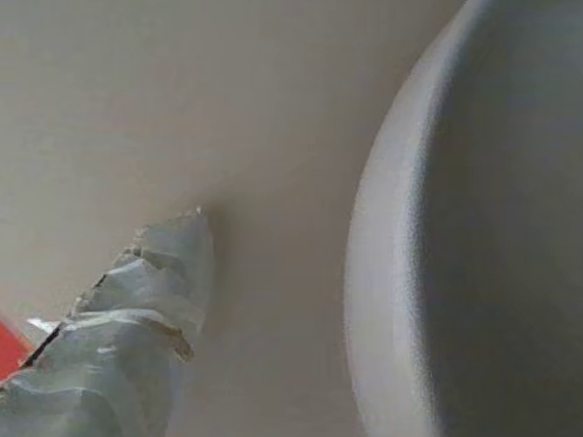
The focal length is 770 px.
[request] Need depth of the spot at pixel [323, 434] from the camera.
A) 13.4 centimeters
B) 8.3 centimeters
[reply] A) 13.4 centimeters
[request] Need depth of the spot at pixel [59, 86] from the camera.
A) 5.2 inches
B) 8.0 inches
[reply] A) 5.2 inches
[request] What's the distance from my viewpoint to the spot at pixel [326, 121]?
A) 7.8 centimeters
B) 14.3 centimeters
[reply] B) 14.3 centimeters
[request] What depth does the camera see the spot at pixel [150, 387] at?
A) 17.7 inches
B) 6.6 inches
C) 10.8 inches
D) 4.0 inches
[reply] D) 4.0 inches
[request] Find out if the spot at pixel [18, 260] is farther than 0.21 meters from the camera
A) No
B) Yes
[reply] A) No
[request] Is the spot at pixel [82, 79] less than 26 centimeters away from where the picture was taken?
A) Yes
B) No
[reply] A) Yes
